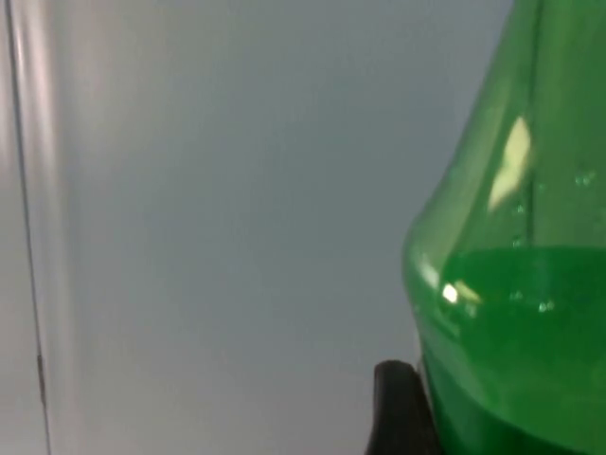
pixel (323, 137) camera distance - 0.319 metres
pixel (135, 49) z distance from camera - 0.390 metres
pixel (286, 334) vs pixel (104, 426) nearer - pixel (286, 334)
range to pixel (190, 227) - 0.377 metres
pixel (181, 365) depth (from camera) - 0.394 metres
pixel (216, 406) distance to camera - 0.381 metres
